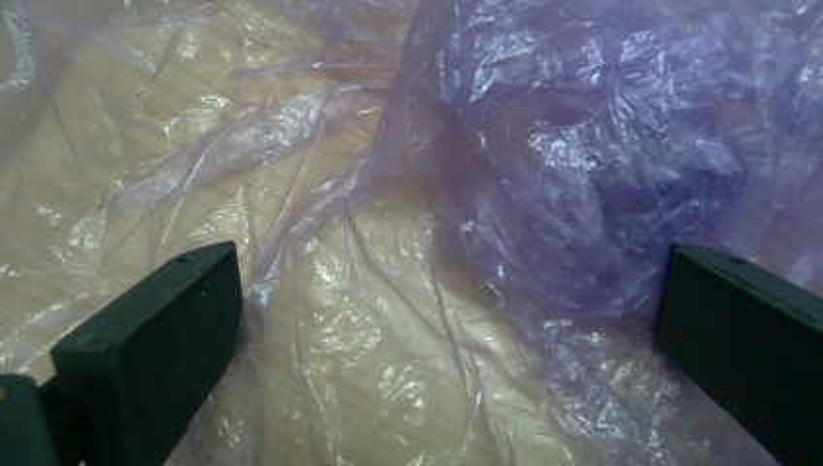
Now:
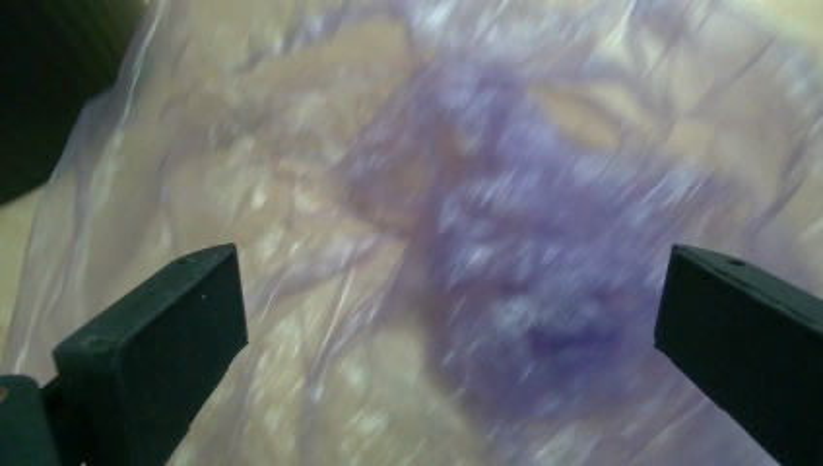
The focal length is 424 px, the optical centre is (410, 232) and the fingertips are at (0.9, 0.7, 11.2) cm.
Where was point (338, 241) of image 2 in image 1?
[298, 101]
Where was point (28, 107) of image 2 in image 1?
out of view
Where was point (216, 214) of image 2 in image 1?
[131, 67]
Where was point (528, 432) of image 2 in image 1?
[581, 337]
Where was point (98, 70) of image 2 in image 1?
out of view
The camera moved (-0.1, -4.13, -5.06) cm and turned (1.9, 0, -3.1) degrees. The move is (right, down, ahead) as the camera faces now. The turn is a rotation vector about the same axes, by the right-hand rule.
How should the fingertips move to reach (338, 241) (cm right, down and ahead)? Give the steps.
Match in image 1: (298, 101)
Lens distortion: small
Without the rotation = (298, 101) rotated by (-1.9, 0, 3.1) degrees = (306, 110)
Shift in y = 110 - 241 = -131 px
Pixels from centre = 110 - 232 = -122 px
Depth = (focal length * move down - pixels from centre * move ahead) / shift = (424 * (-4.13) - (-122) * (-5.06)) / (-131) = (-1751.12 - 617.32) / (-131) = -2368.44 / (-131) = 18.1 cm
Right of the camera = (x - centre x) * depth / focal length = (338 - 410) * 18.1 / 424 = -3.1 cm
Down from the camera = (y - centre y) * depth / focal length = (241 - 232) * 18.1 / 424 = 0.4 cm
Offset = (right, down, depth) - fingertips = (-3.1, 0.4, 18.1) - (0.9, 0.7, 11.2) = (-4.0, -0.3, 6.9) cm
Would closing now pinch that exact spot? no
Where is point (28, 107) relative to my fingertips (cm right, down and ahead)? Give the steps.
Match in image 1: out of view, so can't triangulate
Depth: about 17.0 cm
Right of the camera: about -15.5 cm
Down from the camera: about -5.1 cm
Offset = (right, down, depth) - fingertips = (-15.5, -5.1, 17.0) - (0.9, 0.7, 11.2) = (-16.4, -5.8, 5.8) cm
Would closing now pinch that exact spot? no
